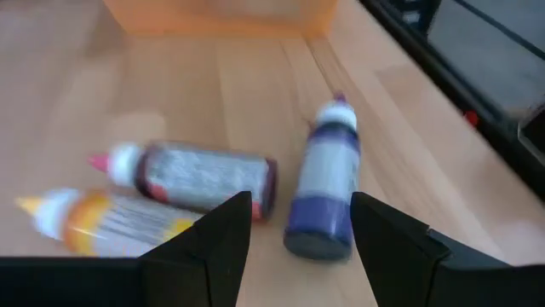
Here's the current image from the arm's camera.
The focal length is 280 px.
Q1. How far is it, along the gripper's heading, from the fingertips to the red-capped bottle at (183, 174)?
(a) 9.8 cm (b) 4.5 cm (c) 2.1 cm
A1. b

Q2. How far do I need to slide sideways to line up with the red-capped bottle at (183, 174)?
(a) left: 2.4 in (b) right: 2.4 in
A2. a

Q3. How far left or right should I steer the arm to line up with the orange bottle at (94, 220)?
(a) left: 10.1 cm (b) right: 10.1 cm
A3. a

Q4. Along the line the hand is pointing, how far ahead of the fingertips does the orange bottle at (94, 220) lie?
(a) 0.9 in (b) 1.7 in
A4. a

